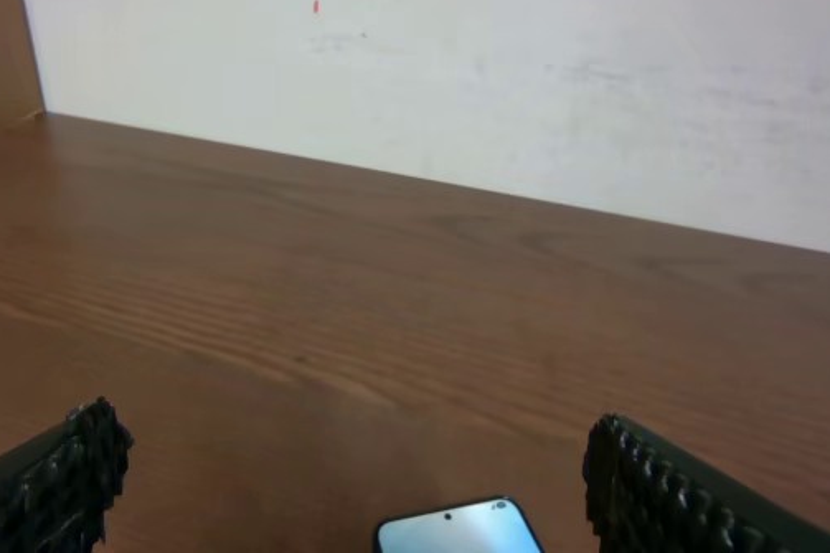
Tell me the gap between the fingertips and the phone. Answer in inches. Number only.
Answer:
7.4
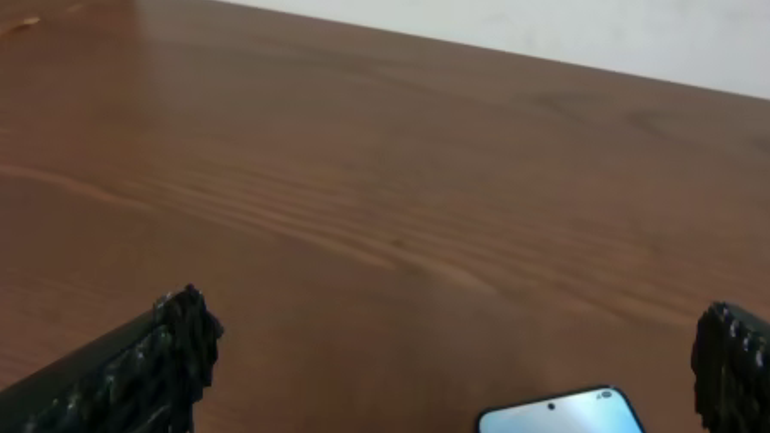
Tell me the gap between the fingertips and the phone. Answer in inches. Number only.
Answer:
7.4
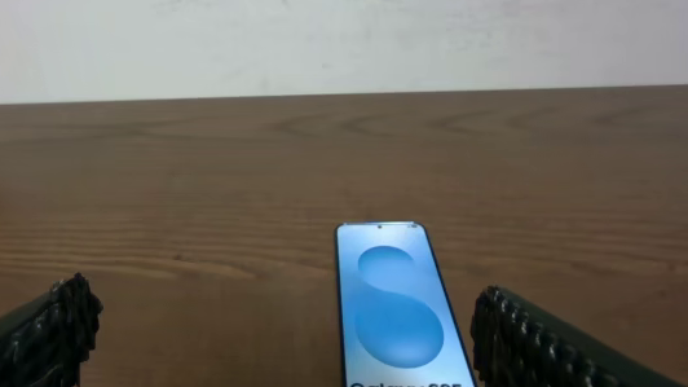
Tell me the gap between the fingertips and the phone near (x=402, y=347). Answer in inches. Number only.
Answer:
7.6
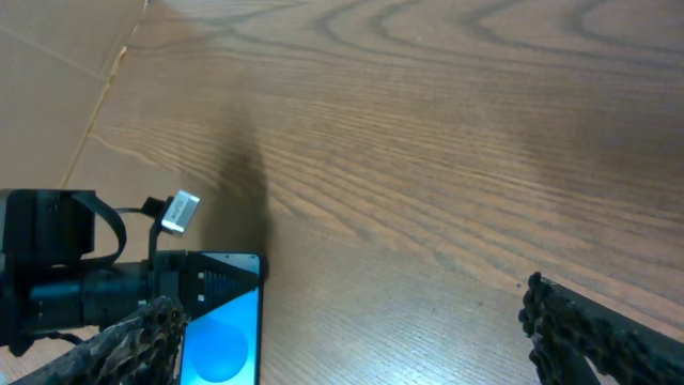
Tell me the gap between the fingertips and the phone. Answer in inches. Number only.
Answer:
12.9
